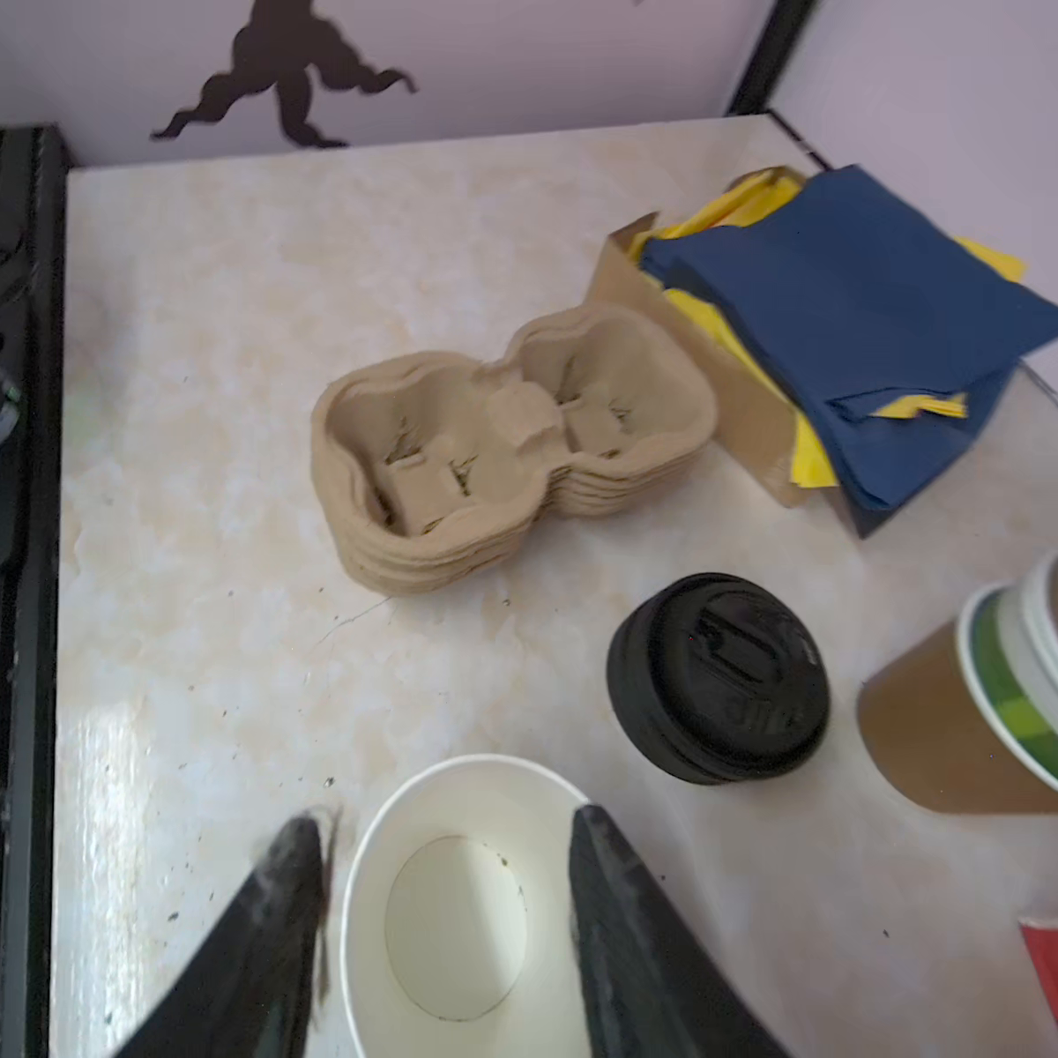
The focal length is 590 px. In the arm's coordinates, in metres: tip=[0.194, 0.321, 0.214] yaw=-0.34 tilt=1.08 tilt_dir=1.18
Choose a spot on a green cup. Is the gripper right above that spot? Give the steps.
Green cup: pixel (455, 924)
Where the gripper would land: (392, 908)
Offset right in the picture: about 0.028 m
Offset up in the picture: about -0.006 m
Picture right, in the arm's axes = (cos(yaw), sin(yaw)) = (cos(-0.34), sin(-0.34)) = (0.943, -0.333)
Picture up, in the arm's axes = (-sin(yaw), cos(yaw)) = (0.333, 0.943)
Move = offset right * picture right + offset up * picture up = 0.028 * (0.943, -0.333) + (-0.006) * (0.333, 0.943) = (0.024, -0.015) m
Goal = tip + move = (0.194, 0.321) + (0.024, -0.015) = (0.218, 0.306) m
Distance to move = sqrt(0.024^2 + (-0.015)^2) = 0.028 m
Lined up (within 0.02 m)? 0.028 >= 0.02, so no
